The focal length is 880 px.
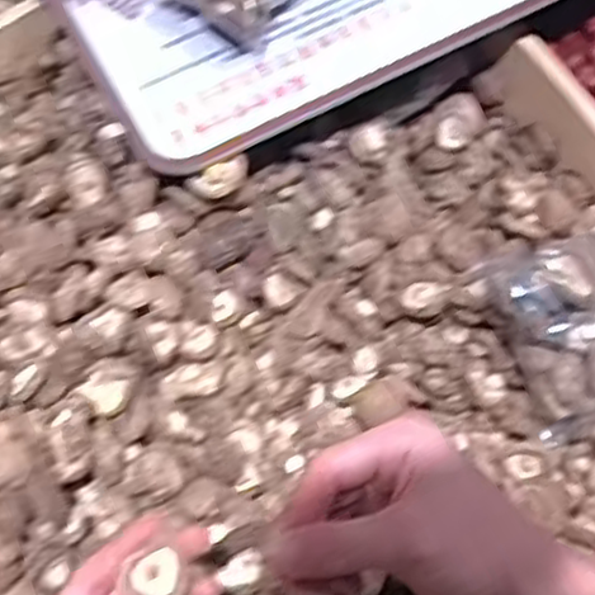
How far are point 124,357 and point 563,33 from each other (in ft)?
1.616

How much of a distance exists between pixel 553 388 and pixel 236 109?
0.965 ft

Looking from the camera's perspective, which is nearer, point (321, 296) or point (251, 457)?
point (251, 457)

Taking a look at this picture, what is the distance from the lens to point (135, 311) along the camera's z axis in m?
0.586

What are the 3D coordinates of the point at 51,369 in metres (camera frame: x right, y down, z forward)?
(-0.164, 0.048, 0.590)

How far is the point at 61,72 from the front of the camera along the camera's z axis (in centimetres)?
74.1

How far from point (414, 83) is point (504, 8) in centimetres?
8.6

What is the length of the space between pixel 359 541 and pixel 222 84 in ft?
1.247

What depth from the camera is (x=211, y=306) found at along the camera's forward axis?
61.2cm

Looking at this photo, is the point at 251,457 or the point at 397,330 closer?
the point at 251,457

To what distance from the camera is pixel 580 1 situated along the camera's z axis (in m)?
0.787

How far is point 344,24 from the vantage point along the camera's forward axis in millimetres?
654

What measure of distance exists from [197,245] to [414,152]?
22.5 centimetres

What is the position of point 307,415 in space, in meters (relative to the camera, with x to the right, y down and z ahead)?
(0.007, 0.085, 0.641)

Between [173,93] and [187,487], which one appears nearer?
[187,487]

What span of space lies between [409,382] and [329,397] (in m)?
0.059

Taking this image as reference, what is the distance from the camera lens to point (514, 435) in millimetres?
632

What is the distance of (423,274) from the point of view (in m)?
0.678

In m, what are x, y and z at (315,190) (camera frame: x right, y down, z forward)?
(0.014, -0.082, 0.675)

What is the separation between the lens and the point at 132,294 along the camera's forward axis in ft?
1.940

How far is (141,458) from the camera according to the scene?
0.575 meters
